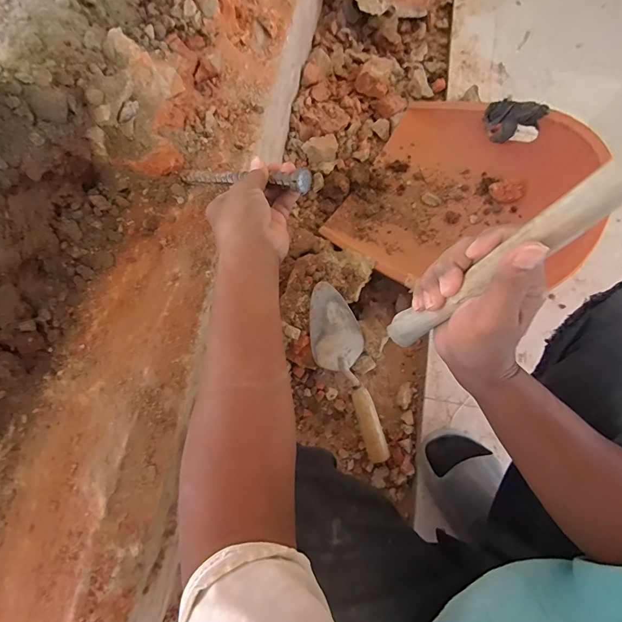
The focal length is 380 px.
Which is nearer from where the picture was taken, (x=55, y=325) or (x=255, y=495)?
(x=255, y=495)

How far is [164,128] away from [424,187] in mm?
520

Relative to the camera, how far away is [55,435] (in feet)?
1.25

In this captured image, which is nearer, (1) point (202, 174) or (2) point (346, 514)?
(2) point (346, 514)

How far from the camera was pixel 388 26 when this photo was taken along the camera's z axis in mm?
876

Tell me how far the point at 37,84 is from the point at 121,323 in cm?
25.0

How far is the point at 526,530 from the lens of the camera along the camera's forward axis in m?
0.40

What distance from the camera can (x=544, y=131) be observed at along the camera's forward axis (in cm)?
68.2

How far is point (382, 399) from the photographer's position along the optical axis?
26.84 inches

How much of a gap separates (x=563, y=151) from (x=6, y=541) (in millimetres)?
934

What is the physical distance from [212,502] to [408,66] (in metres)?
0.98

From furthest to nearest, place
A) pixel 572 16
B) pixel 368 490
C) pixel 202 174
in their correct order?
pixel 572 16
pixel 202 174
pixel 368 490

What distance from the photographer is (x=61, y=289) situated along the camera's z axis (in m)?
0.42

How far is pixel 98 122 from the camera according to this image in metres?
0.41

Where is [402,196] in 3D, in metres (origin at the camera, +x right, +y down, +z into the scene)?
(0.184, -0.233, 0.774)

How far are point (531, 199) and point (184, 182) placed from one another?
2.067ft

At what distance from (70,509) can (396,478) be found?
0.48 meters

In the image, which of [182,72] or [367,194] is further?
[367,194]

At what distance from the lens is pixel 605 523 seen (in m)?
0.30

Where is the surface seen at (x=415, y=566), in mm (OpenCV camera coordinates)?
(98, 242, 369)

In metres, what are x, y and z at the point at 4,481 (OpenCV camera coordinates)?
(-0.304, 0.169, 0.366)

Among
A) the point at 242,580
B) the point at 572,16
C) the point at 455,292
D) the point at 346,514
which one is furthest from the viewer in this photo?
the point at 572,16

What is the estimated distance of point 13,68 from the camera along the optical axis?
34.0 cm
